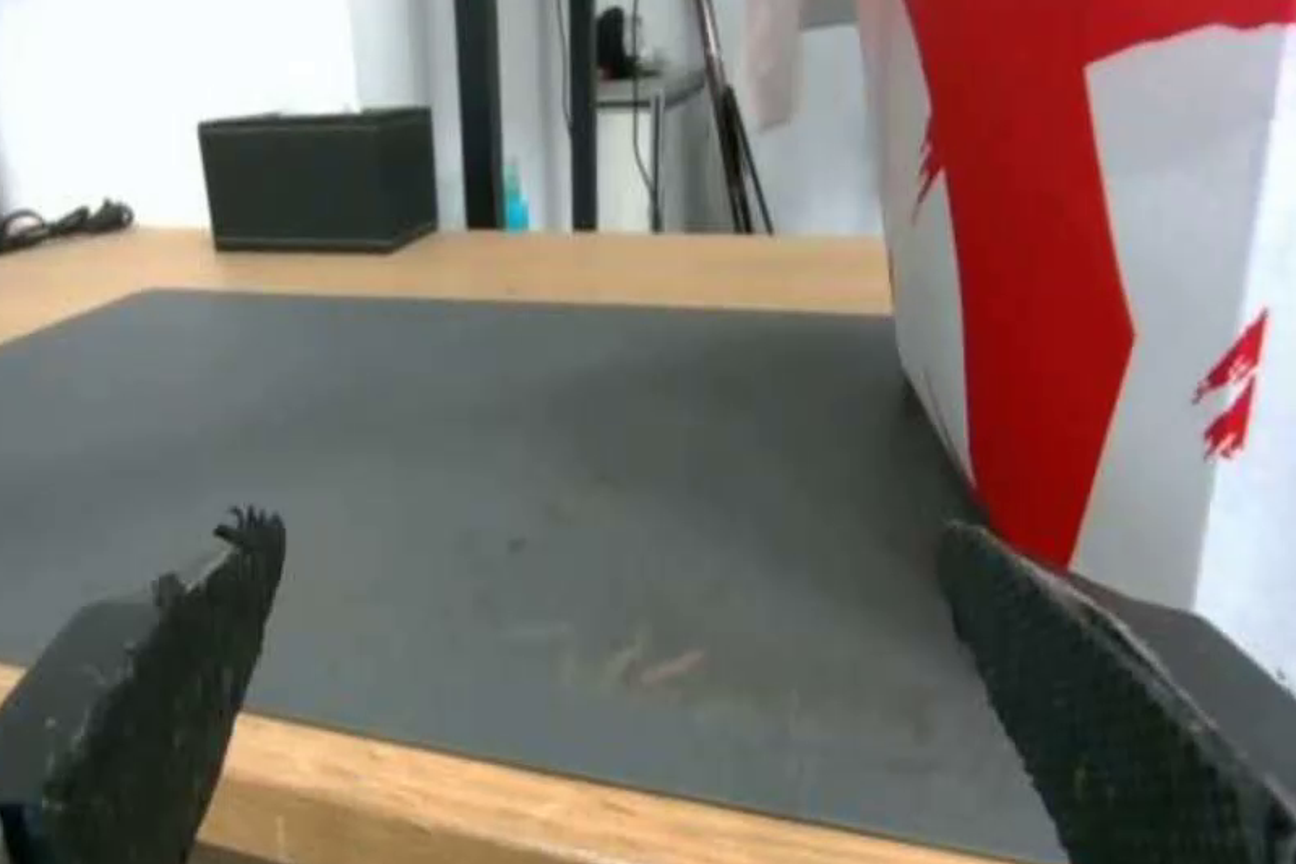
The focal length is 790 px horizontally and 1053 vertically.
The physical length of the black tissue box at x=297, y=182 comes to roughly 9.1 in.
